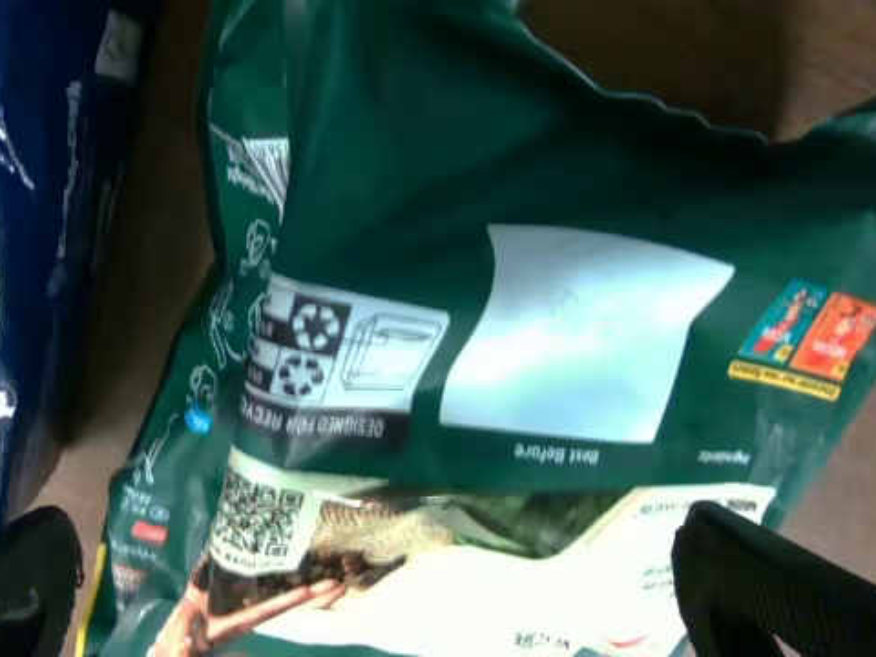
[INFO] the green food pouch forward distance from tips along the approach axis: 35 mm
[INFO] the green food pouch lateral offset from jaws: right 34 mm
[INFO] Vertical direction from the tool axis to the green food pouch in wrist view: up
